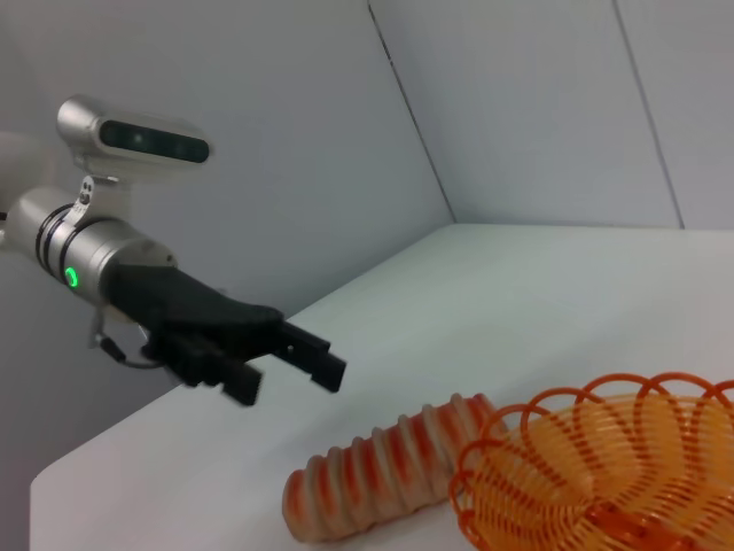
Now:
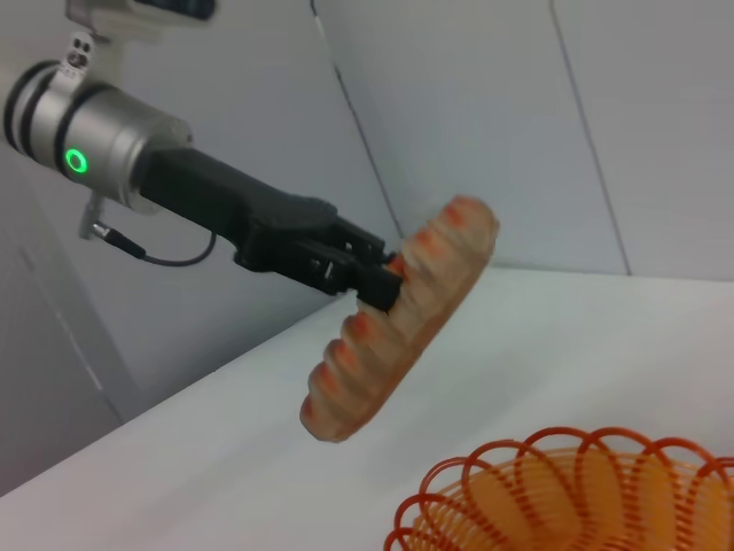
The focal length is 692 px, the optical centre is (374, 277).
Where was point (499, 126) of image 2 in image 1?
[544, 82]
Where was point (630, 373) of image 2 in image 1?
[684, 324]
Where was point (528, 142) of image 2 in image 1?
[574, 97]
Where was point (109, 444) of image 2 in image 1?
[167, 404]
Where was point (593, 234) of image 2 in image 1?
[642, 189]
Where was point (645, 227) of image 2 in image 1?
[697, 180]
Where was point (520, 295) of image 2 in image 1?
[567, 252]
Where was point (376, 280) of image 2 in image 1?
moved
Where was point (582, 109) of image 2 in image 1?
[631, 60]
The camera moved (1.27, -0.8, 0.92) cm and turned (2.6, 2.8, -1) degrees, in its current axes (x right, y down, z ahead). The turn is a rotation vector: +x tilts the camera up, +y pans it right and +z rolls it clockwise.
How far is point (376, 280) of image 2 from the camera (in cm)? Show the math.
Same point in image 1: it moved, so can't triangulate
Estimated depth ≈ 38.6 cm
